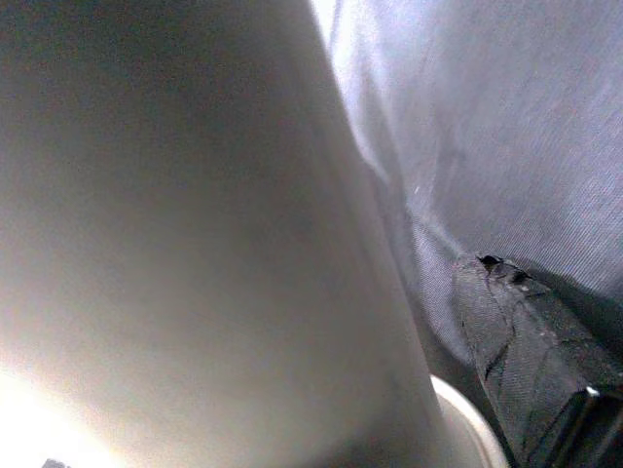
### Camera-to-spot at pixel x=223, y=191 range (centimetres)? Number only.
7

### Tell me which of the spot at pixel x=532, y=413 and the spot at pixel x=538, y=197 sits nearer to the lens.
spot at pixel x=532, y=413

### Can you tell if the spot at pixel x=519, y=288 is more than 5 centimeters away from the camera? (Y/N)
Y

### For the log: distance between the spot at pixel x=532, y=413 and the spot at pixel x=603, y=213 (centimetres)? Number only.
4

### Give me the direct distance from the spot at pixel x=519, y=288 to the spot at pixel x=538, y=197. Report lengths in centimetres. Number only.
3

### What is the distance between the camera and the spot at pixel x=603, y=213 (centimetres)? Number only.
8

